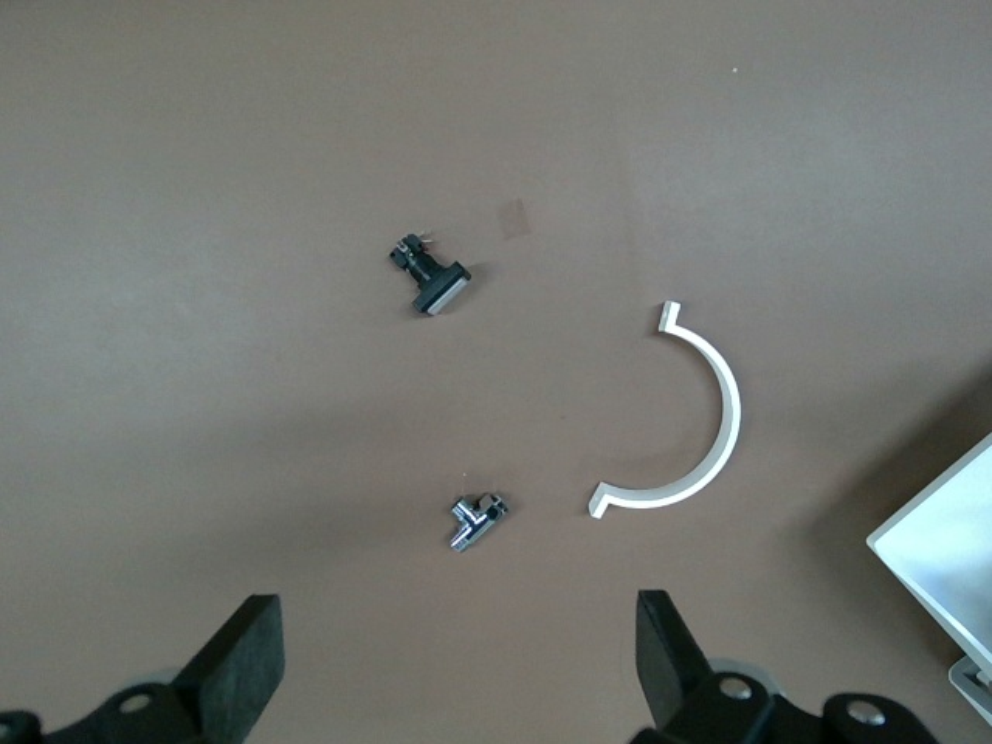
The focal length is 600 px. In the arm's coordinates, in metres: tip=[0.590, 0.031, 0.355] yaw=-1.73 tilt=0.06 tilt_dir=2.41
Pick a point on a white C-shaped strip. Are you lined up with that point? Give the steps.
White C-shaped strip: pixel (690, 484)
Going straight down, the gripper lands at: (503, 390)
Error right in the image ≈ 0.161 m
Error up in the image ≈ -0.083 m
Image right, in the arm's axes = (cos(yaw), sin(yaw)) = (cos(-1.73), sin(-1.73)) = (-0.159, -0.987)
Image up, in the arm's axes = (-sin(yaw), cos(yaw)) = (0.987, -0.159)
Move = error right * image right + error up * image up = 0.161 * (-0.159, -0.987) + (-0.083) * (0.987, -0.159) = (-0.108, -0.146) m
Target = tip + move = (0.590, 0.031) + (-0.108, -0.146) = (0.482, -0.115) m
Distance to move = sqrt((-0.108)^2 + (-0.146)^2) = 0.182 m
Lined up (within 0.02 m)? 0.182 >= 0.02, so no
